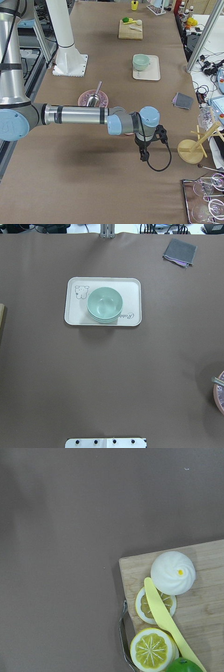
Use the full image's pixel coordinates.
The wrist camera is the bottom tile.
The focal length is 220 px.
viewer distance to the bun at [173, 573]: 28.0 centimetres.
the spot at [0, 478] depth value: 33.1 centimetres.
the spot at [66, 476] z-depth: 33.6 centimetres.
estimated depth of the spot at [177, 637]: 30.5 centimetres.
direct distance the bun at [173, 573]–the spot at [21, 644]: 24.3 centimetres.
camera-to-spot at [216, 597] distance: 32.1 centimetres.
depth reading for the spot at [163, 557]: 29.2 centimetres.
